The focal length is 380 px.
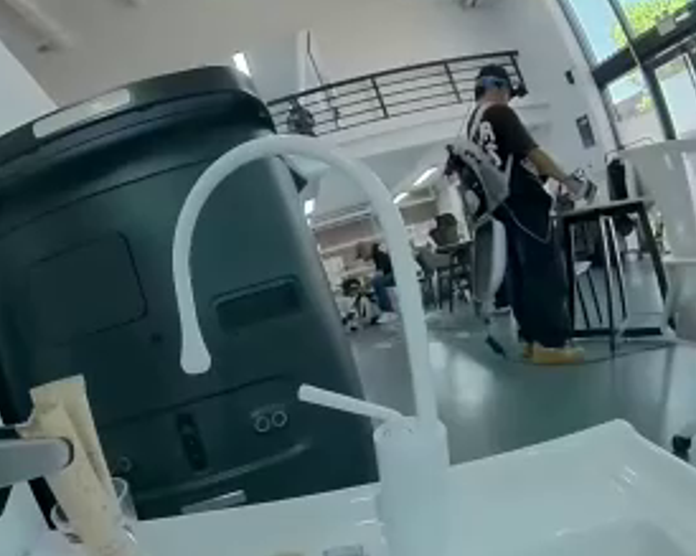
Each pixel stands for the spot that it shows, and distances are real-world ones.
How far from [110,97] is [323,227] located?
4.945 meters

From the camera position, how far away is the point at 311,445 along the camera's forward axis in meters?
0.528

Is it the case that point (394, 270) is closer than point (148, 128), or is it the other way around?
point (394, 270)

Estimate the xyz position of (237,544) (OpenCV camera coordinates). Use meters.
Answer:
(-0.093, 0.257, 0.304)

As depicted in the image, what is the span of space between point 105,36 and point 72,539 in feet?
20.730

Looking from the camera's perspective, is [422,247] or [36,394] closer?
[36,394]

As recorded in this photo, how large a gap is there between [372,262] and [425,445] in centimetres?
446.7

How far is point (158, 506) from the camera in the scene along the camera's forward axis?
0.434 meters

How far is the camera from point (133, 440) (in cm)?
43.3

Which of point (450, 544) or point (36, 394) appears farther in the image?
point (450, 544)

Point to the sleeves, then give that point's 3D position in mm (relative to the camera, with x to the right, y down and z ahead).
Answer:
(74,470), at (-214, 150, 226)

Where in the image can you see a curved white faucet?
(412, 313)

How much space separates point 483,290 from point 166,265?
6.773ft

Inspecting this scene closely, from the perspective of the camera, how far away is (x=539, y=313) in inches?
86.95

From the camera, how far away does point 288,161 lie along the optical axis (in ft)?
2.100

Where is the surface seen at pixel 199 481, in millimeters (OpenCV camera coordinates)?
(-197, 283, 458)

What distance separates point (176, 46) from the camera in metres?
4.973

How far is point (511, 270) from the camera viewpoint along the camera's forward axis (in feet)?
7.313

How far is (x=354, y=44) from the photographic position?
18.068 ft
